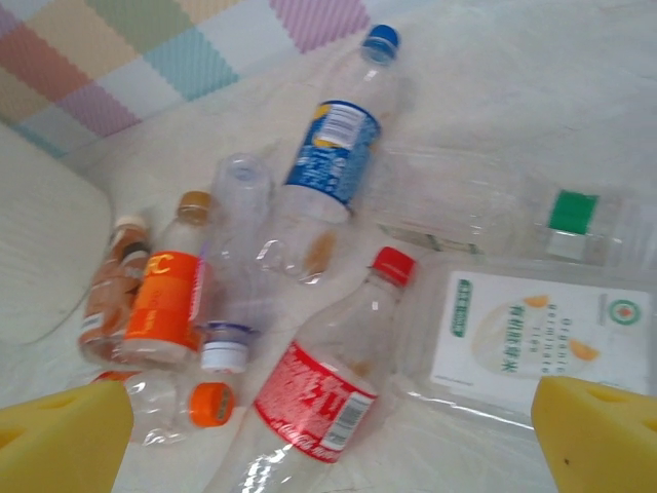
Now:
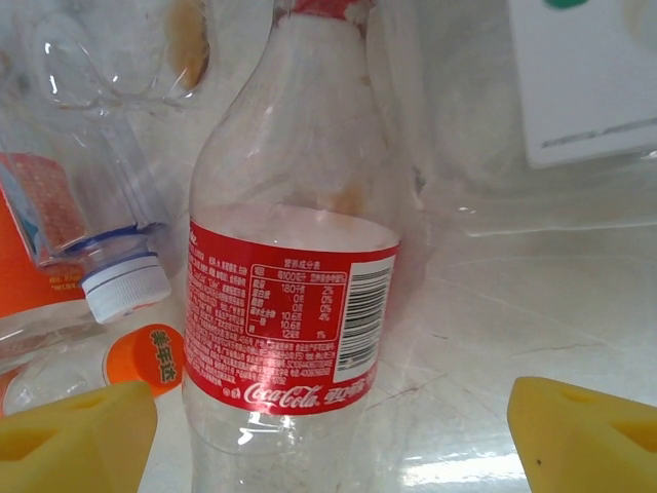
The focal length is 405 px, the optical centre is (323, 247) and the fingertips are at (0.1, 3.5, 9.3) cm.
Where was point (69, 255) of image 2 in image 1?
[209, 326]
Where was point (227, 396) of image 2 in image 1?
[272, 425]
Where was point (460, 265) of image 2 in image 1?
[402, 426]
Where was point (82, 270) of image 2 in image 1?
[210, 337]
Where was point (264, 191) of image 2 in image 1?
[330, 345]
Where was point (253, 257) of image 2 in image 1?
[317, 369]
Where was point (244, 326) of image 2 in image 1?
[297, 396]
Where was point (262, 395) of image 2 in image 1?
[290, 431]
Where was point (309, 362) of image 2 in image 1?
[316, 426]
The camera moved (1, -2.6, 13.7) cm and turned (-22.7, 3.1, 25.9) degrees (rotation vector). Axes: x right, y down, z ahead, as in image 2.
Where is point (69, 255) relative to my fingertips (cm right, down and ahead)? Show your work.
Same point in image 1: (209, 326)
Lens distortion: small
With the camera's turn undone = (209, 326) rotated by (22.7, -3.1, -25.9) degrees = (198, 216)
Parallax in x = 198 - 69 = 129 px
Pixels from centre = 198 - 323 = -125 px
Depth = (focal length * move right - pixels from centre * move ahead) / parallax = (405 * 1 - (-125) * 13.7) / 129 = (405 - (-1712.5)) / 129 = 2117.5 / 129 = 16.4 cm
Right of the camera = (x - centre x) * depth / focal length = (69 - 323) * 16.4 / 405 = -10.3 cm
Down from the camera = (y - centre y) * depth / focal length = (255 - 247) * 16.4 / 405 = 0.3 cm
From the fingertips = (right, down, depth) - fingertips = (-10.3, 0.3, 16.4) - (0.1, 3.5, 9.3) = (-10.4, -3.2, 7.1) cm
Is that point where the fingertips would close? no
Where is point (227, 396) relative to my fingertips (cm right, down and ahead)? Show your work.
Same point in image 1: (272, 425)
Lens distortion: small
With the camera's turn undone = (272, 425) rotated by (22.7, -3.1, -25.9) degrees = (298, 268)
Parallax in y = 268 - 396 = -128 px
Pixels from centre = 268 - 247 = 21 px
Depth = (focal length * move down - pixels from centre * move ahead) / parallax = (405 * (-2.6) - 21 * 13.7) / (-128) = (-1053 - 287.7) / (-128) = -1340.7 / (-128) = 10.5 cm
Right of the camera = (x - centre x) * depth / focal length = (227 - 323) * 10.5 / 405 = -2.5 cm
Down from the camera = (y - centre y) * depth / focal length = (396 - 247) * 10.5 / 405 = 3.9 cm
From the fingertips = (right, down, depth) - fingertips = (-2.5, 3.9, 10.5) - (0.1, 3.5, 9.3) = (-2.6, 0.4, 1.2) cm
Is that point where the fingertips would close? maybe
